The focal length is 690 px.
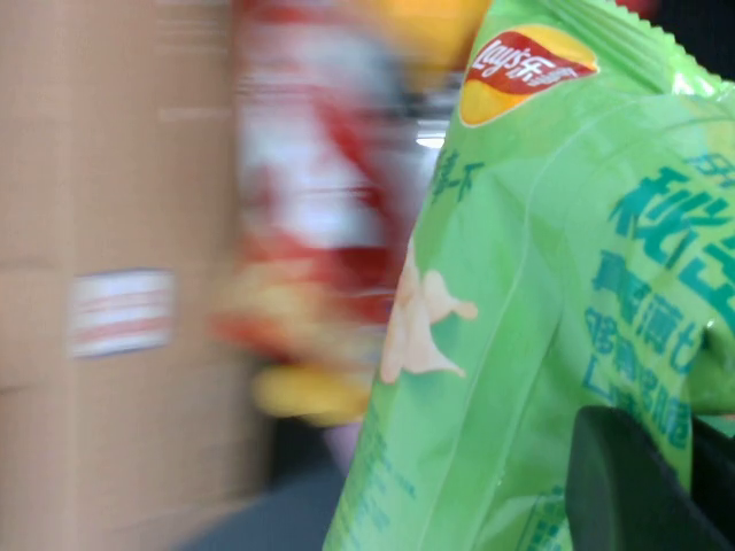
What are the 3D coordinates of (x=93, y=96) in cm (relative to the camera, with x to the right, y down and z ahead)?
(-14.1, -9.9, 36.6)

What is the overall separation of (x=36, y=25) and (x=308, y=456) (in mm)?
288

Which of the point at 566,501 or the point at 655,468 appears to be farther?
the point at 566,501

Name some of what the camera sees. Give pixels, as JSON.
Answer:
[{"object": "green bag", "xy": [540, 320]}]

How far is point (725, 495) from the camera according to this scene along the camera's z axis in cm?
8.8

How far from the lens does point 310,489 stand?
44.5 centimetres

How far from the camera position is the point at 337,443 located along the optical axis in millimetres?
430

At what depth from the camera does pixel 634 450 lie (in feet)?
0.309

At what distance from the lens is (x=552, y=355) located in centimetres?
12.4

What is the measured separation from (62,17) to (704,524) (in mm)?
373

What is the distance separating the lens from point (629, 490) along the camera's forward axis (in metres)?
0.085

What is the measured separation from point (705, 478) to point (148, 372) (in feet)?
1.193

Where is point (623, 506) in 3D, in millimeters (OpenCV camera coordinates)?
(30, 26, 82)

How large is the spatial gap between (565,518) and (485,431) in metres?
0.022

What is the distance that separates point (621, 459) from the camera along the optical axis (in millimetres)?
92

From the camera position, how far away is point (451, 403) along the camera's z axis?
0.138 metres
